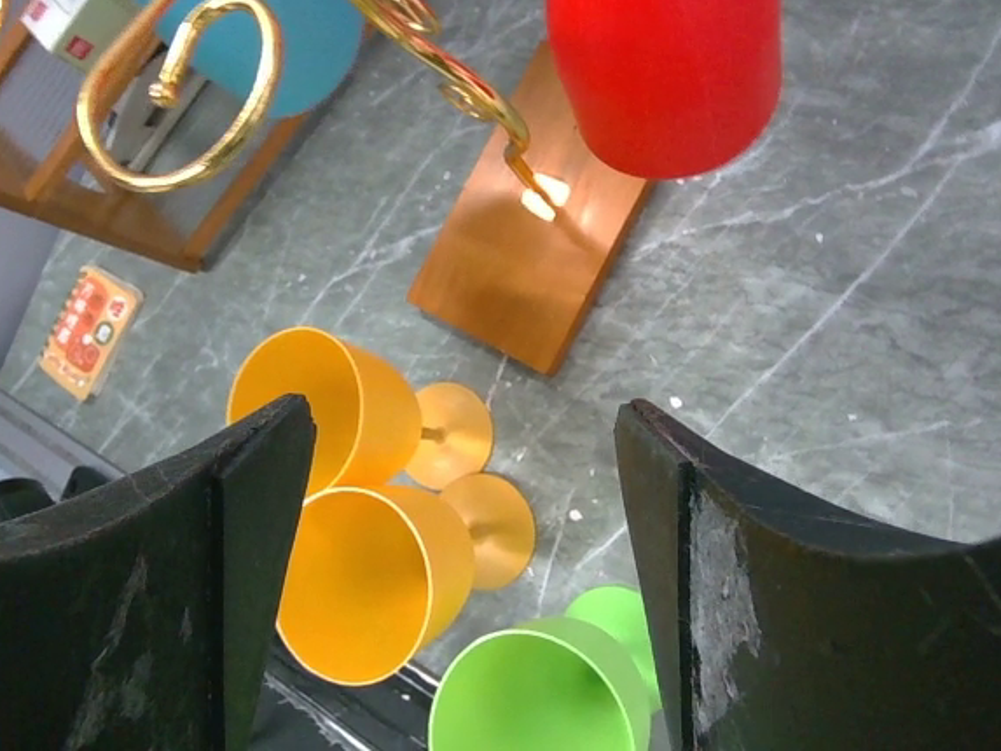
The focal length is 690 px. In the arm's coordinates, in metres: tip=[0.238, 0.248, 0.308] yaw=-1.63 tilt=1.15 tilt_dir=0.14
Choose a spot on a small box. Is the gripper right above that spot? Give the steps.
Small box: pixel (82, 7)
Where the gripper would land: (680, 458)
Error right in the picture: about -0.317 m
Error up in the picture: about 0.270 m
Picture right, in the arm's axes = (cos(yaw), sin(yaw)) = (cos(-1.63), sin(-1.63)) = (-0.059, -0.998)
Picture up, in the arm's axes = (-sin(yaw), cos(yaw)) = (0.998, -0.059)
Move = error right * picture right + error up * picture up = -0.317 * (-0.059, -0.998) + 0.270 * (0.998, -0.059) = (0.288, 0.300) m
New position = tip + move = (0.238, 0.248) + (0.288, 0.300) = (0.526, 0.548) m
Length of the move = sqrt(0.288^2 + 0.300^2) = 0.416 m
Lined up (within 0.02 m)? 0.416 >= 0.02, so no
